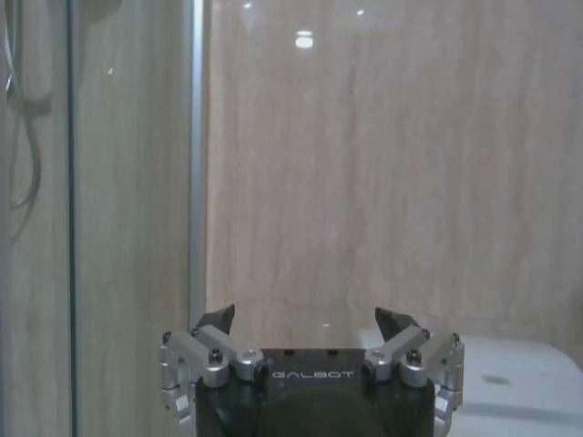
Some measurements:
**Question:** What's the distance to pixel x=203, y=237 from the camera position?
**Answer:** The depth is 71.6 cm.

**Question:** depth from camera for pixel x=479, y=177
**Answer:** 69.9 cm or so.

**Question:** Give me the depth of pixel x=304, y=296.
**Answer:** About 71.1 cm.

